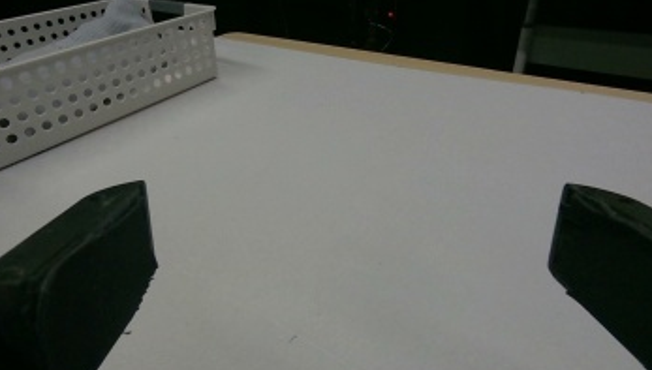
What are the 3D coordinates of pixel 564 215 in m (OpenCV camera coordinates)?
(0.048, 0.006, 0.083)

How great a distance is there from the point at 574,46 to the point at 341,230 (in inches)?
55.70

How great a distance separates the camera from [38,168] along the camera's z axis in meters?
0.35

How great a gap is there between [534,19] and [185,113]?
1376 millimetres

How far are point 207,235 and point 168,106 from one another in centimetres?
23.6

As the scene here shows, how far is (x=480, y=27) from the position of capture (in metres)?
1.58

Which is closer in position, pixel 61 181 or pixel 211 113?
pixel 61 181

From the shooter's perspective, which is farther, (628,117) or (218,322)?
(628,117)

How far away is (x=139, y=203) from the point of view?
0.08 m

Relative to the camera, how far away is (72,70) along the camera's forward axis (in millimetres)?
364

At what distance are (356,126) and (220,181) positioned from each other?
0.14m

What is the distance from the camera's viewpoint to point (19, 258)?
0.06 m

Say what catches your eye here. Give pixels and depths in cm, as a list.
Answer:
- basket (57, 85): 35.8 cm
- cloth (117, 10): 49.6 cm

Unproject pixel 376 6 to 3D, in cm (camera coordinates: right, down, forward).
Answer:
(22.8, -80.5, 181.4)

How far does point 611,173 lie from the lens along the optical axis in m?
0.31

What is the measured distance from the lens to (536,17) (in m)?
1.38

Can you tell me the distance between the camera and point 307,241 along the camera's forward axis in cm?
26.4
